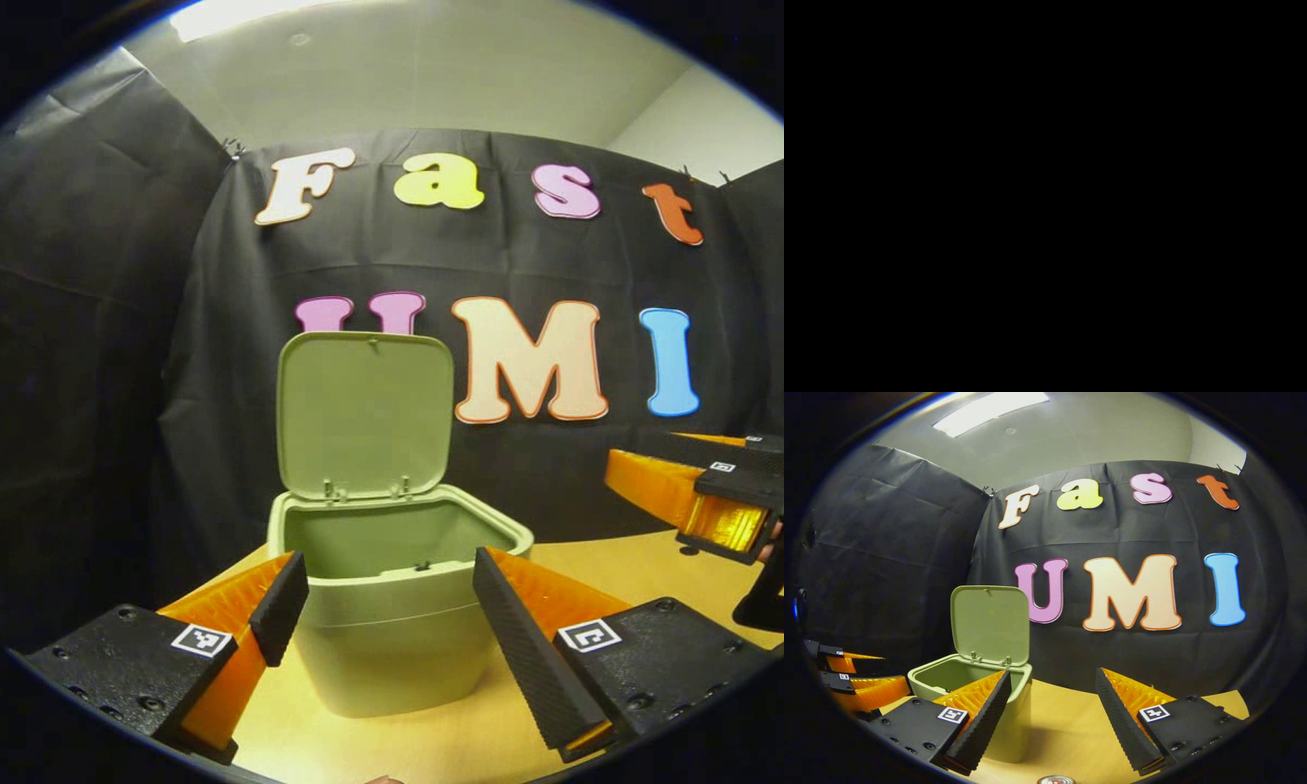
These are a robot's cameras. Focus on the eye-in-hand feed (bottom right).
Prompt: In this picture, how far from the camera is point (1079, 678)?
Options: 617 millimeters | 881 millimeters
Response: 617 millimeters

Prompt: In this picture, how far from the camera is point (1197, 537)?
Options: 655 millimeters | 331 millimeters | 235 millimeters | 465 millimeters
Response: 465 millimeters

Prompt: In this picture, how far from the camera is point (960, 546)?
Options: 2014 millimeters | 950 millimeters
Response: 950 millimeters

Prompt: In this picture, how far from the camera is point (1165, 546)?
Options: 876 millimeters | 539 millimeters
Response: 539 millimeters

Prompt: In this picture, how far from the camera is point (1108, 487)?
Options: 492 millimeters | 708 millimeters
Response: 708 millimeters

Prompt: In this picture, how far from the camera is point (1146, 470)?
Options: 1088 millimeters | 620 millimeters
Response: 620 millimeters

Prompt: Need depth of point (1177, 565) from the camera.
Options: 296 millimeters | 504 millimeters
Response: 504 millimeters

